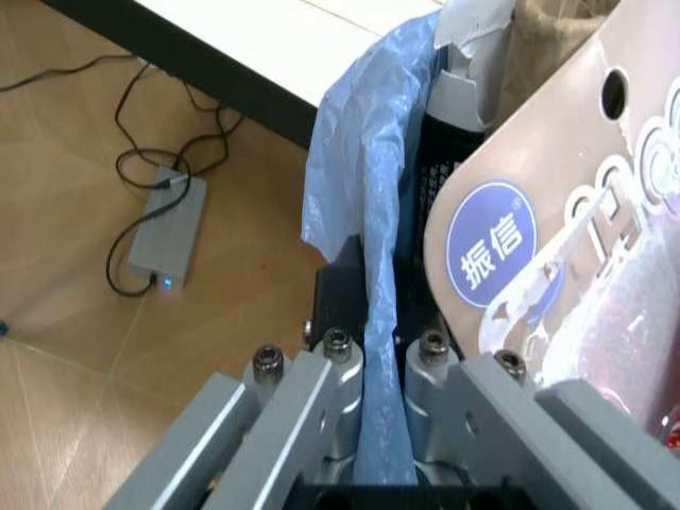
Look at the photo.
the point at x=253, y=219 z-depth (cm): 108.9
distance from the point at x=34, y=60 to the point at x=203, y=300 (cm): 75.5
estimated depth of the point at x=265, y=111 (cm): 23.8
est. distance the point at x=268, y=175 to the point at x=273, y=88 (cm): 98.4
the point at x=273, y=88 camera depth (cm): 21.9
viewer distance to the point at x=268, y=175 (cm): 117.3
depth reading for the point at x=34, y=60 (cm): 101.6
